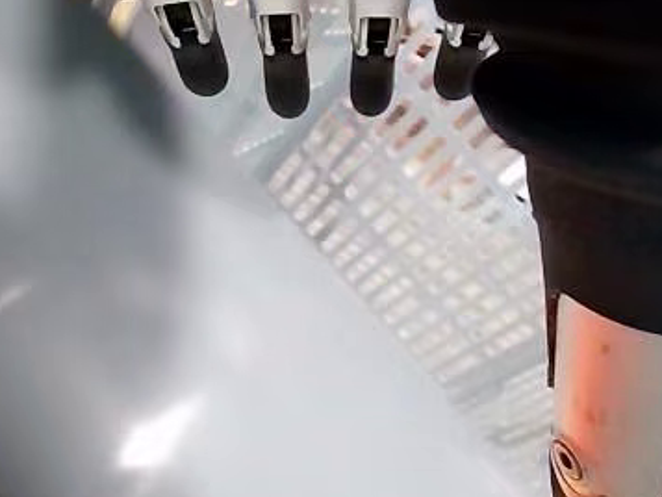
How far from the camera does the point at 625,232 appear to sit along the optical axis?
7.4 centimetres

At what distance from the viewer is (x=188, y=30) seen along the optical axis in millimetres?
140

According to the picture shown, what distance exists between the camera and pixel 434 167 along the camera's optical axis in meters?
0.321

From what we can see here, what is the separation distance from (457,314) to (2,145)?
0.926 feet

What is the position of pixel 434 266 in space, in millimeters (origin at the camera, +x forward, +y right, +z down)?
(338, 63, 11)

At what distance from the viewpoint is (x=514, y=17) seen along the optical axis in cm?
6.0

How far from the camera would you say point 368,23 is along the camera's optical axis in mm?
160

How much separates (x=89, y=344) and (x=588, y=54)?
0.305ft

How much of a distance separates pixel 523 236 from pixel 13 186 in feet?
0.882

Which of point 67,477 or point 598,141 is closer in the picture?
point 598,141

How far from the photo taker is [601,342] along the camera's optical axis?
87 mm

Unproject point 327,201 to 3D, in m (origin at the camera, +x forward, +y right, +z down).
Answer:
(0.354, -0.002, -0.030)

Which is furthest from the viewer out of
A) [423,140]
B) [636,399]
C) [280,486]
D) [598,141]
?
[423,140]

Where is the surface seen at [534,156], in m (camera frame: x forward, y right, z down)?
(0.072, 0.027, -0.012)

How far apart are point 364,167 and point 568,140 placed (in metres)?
0.276

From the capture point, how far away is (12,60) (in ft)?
0.339

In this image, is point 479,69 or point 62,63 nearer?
point 479,69

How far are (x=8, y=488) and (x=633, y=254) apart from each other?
103 millimetres

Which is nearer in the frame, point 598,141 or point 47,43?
point 598,141

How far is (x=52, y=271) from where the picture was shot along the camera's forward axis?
4.05 inches

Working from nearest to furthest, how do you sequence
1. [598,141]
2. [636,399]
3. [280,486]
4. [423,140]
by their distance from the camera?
1. [598,141]
2. [636,399]
3. [280,486]
4. [423,140]

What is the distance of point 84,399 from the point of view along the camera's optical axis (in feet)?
0.333

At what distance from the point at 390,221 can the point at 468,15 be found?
0.277 m
